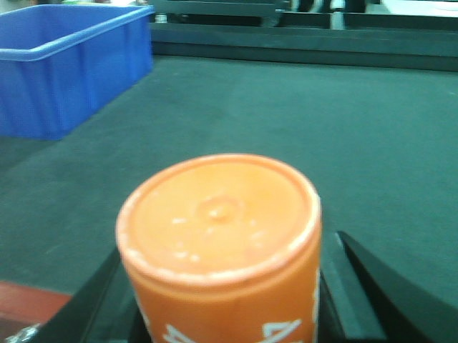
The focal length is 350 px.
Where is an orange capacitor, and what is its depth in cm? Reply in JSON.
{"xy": [220, 235], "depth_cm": 7.3}
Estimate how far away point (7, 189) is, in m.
0.55
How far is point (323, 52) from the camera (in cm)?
104.9
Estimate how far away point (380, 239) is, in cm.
45.4
